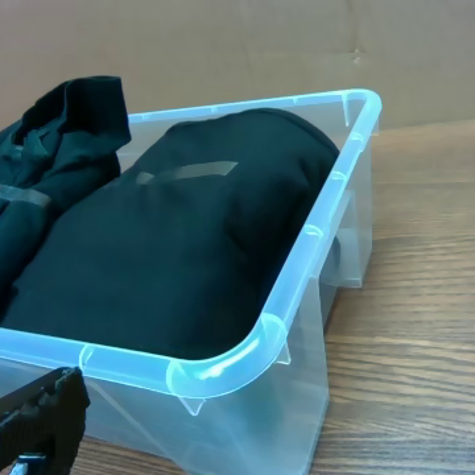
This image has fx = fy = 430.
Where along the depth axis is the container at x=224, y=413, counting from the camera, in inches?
approx. 7.0 inches
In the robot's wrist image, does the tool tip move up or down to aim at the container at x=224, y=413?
down
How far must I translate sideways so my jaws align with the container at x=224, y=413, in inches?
1.0 inches left
